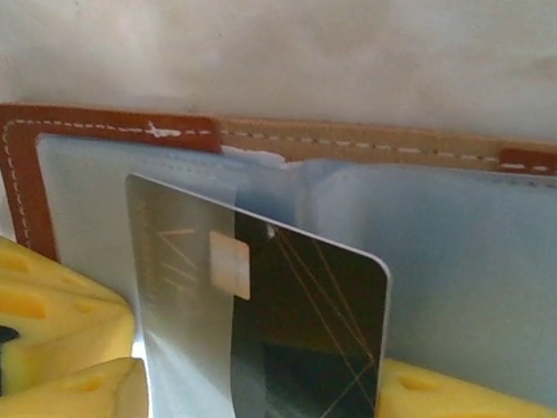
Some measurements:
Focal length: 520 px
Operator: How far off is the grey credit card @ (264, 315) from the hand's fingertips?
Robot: ~1.5 centimeters
